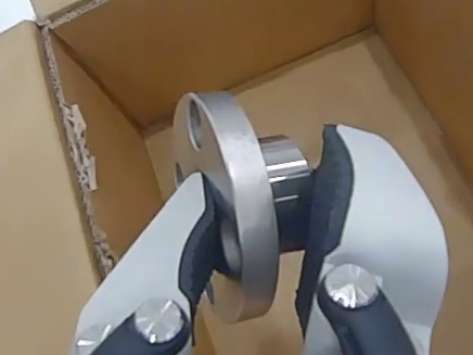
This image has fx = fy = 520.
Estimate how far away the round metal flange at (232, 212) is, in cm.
12.3
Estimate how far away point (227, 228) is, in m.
0.119
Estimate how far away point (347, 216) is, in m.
0.098
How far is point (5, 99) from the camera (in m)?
0.297
